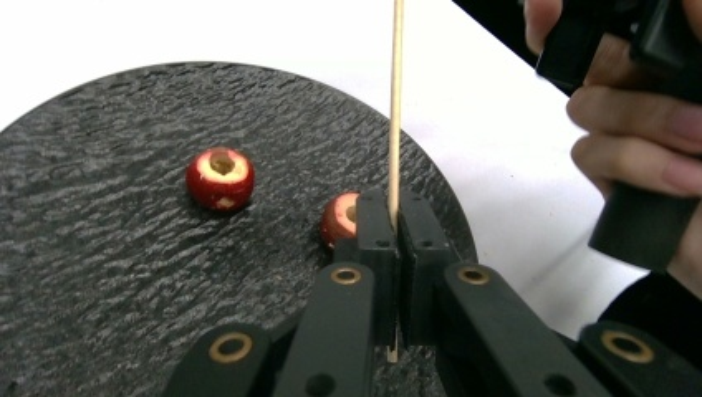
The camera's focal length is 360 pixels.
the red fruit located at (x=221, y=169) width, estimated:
2.8 cm
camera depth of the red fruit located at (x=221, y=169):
15.7 cm
